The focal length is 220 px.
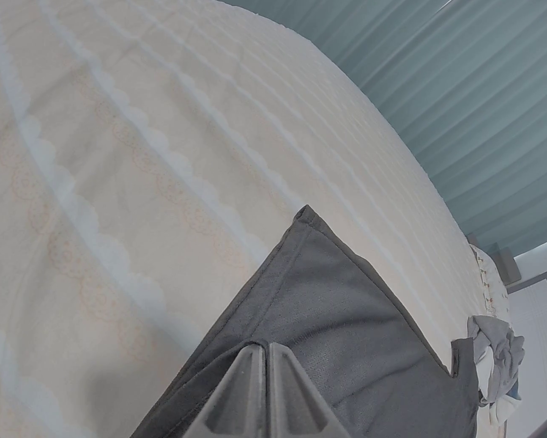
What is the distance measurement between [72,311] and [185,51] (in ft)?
1.034

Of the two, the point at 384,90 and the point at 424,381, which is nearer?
the point at 424,381

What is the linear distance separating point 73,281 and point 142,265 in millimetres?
38

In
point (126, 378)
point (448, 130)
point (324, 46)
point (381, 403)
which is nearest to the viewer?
point (126, 378)

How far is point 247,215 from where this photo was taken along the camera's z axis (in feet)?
0.555

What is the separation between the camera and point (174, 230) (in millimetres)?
129

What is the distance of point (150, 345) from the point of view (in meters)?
0.090

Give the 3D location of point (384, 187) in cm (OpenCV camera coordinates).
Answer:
(21.8, -6.3, 40.8)

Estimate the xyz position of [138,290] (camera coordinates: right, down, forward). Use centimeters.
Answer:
(-7.1, 3.7, 10.0)

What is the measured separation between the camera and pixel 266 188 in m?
0.198

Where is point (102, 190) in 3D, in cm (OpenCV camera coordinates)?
(-10.3, -1.9, 11.1)

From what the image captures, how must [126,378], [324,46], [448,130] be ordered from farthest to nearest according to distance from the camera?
[324,46], [448,130], [126,378]

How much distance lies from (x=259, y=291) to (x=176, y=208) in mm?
77

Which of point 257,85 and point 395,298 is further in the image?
point 257,85

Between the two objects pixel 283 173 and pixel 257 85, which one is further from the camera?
pixel 257 85

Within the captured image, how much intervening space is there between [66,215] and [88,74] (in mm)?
144

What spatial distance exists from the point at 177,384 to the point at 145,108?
0.200 metres

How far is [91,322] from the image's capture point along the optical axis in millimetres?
78

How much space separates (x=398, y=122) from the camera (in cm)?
124.3

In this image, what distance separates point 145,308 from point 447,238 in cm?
88.1

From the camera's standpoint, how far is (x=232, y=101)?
23.7cm

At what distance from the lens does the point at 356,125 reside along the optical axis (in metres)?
0.521

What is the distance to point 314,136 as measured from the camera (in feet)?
1.047
